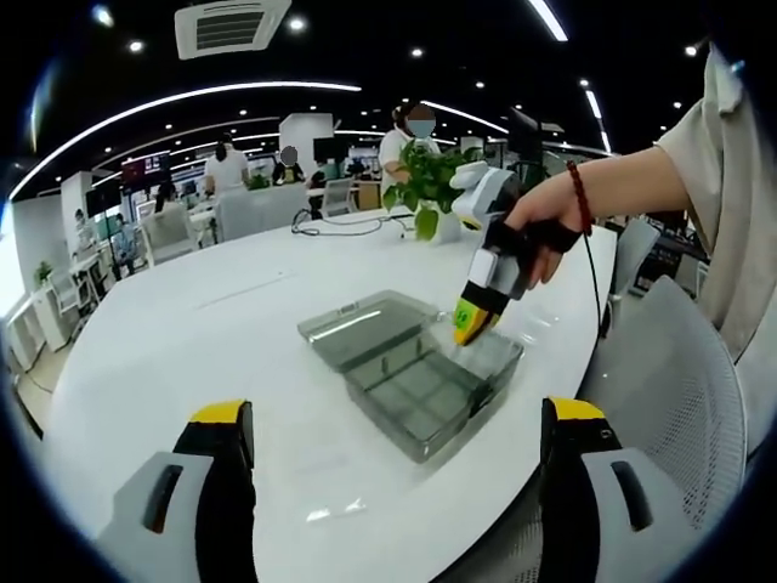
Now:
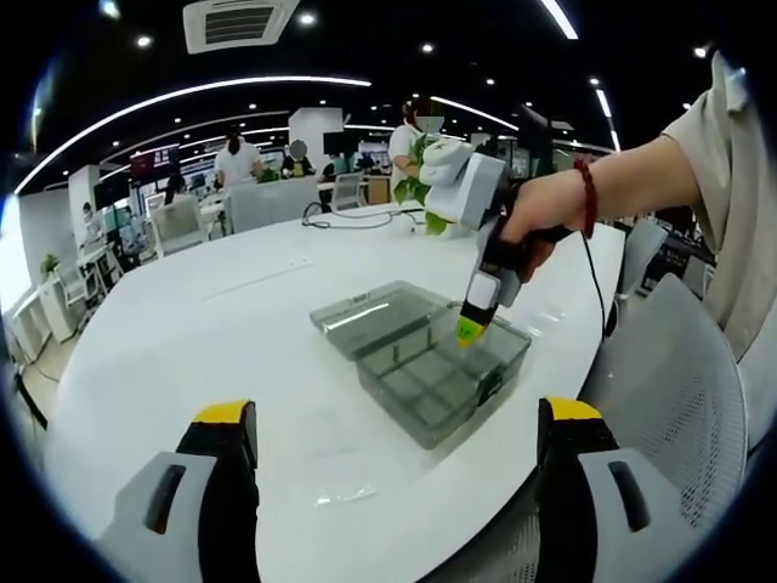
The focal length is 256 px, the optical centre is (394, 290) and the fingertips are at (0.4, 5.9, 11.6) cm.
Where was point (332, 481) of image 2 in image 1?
[324, 494]
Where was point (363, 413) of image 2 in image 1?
[352, 427]
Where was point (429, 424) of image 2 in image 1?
[418, 439]
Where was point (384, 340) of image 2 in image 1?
[372, 352]
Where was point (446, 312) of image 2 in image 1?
[435, 322]
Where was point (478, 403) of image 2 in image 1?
[469, 415]
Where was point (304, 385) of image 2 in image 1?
[292, 398]
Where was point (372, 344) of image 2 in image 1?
[360, 356]
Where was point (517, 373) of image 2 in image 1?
[510, 382]
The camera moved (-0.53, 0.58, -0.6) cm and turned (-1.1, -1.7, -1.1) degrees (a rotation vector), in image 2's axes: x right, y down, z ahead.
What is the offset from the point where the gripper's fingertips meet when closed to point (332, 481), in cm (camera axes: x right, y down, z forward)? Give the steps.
In image 1: (324, 494)
Lens distortion: too large to triangulate
Depth by eye ≈ 16.2 cm
Right of the camera ≈ -5.1 cm
Down from the camera ≈ 15.6 cm
Offset = (right, down, depth) − fingertips = (-5.1, 15.6, 16.2) − (0.4, 5.9, 11.6) = (-5.5, 9.7, 4.6) cm
Between the fingers? no
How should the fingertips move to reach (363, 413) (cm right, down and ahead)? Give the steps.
In image 1: (352, 427)
Lens distortion: too large to triangulate
Depth by eye ≈ 22.8 cm
Right of the camera ≈ -3.0 cm
Down from the camera ≈ 12.0 cm
Offset = (right, down, depth) − fingertips = (-3.0, 12.0, 22.8) − (0.4, 5.9, 11.6) = (-3.4, 6.1, 11.2) cm
Between the fingers? no
